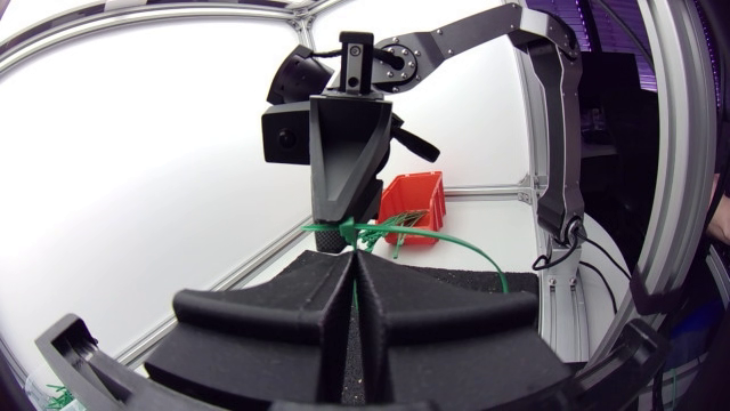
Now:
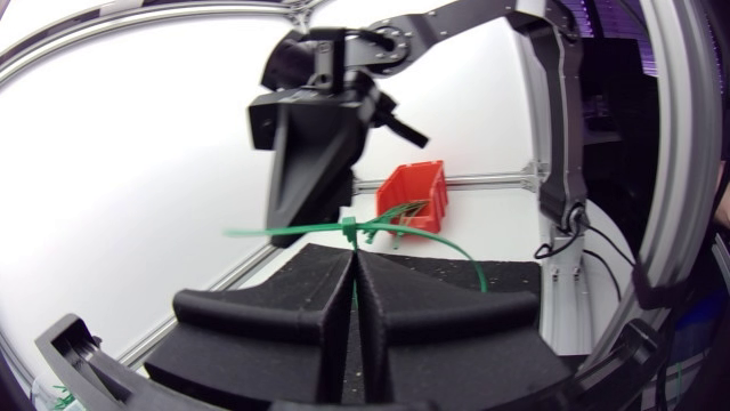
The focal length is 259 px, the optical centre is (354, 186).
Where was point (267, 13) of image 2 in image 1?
[270, 17]
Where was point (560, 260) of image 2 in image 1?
[557, 272]
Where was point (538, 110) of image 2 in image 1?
[537, 124]
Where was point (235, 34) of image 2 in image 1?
[239, 38]
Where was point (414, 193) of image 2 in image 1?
[412, 203]
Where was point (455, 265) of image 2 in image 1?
[454, 275]
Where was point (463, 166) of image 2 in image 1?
[461, 177]
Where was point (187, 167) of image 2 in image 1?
[187, 169]
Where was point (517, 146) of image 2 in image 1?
[514, 159]
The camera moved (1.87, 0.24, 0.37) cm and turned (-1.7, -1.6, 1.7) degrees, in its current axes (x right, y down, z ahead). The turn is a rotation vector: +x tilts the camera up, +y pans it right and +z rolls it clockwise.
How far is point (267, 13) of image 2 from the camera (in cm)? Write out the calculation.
Match in image 1: (270, 17)
Lens distortion: too large to triangulate
Estimated depth ≈ 71.7 cm
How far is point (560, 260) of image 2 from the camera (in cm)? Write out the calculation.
Match in image 1: (557, 272)
Lens distortion: too large to triangulate
Estimated depth ≈ 31.6 cm
